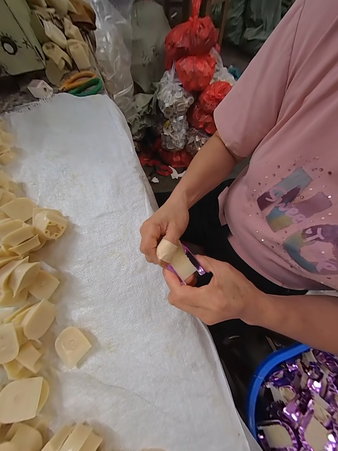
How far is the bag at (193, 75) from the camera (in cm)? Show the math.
Opposite edges: (175, 67), (215, 67)
Actual span ≈ 22.6 cm
Span in the image = 215 - 175 = 40 px
Focal length ≈ 150 px
Distance = focal length · actual span / span in the image = 150 · 22.6 / 40 = 84.8 cm
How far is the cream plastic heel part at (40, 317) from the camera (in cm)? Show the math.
Opposite edges: (52, 303), (27, 338)
Actual span ≈ 6.4 cm
Span in the image = √((52 - 27)² + (338 - 303)²) = 43 px
Distance = focal length · actual span / span in the image = 150 · 6.4 / 43 = 22.3 cm
